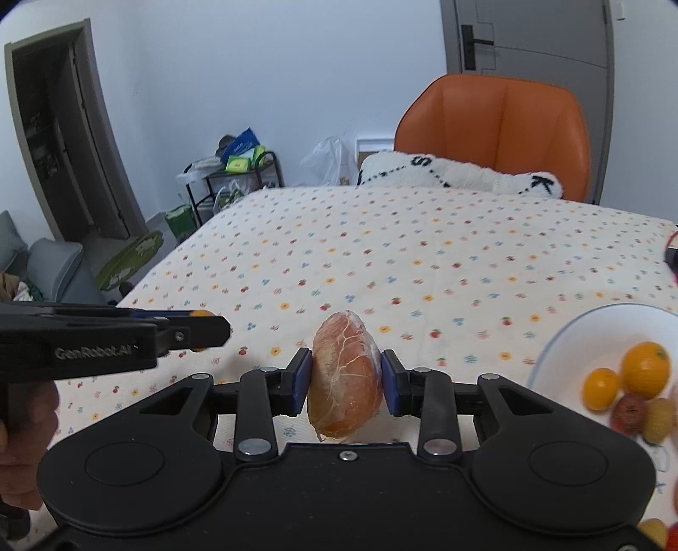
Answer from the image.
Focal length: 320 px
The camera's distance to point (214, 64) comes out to 1.474 metres.
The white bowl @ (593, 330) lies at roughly 0.153 metres from the camera.
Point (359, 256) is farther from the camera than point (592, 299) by 0.095 metres.
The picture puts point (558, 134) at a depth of 0.492 metres.
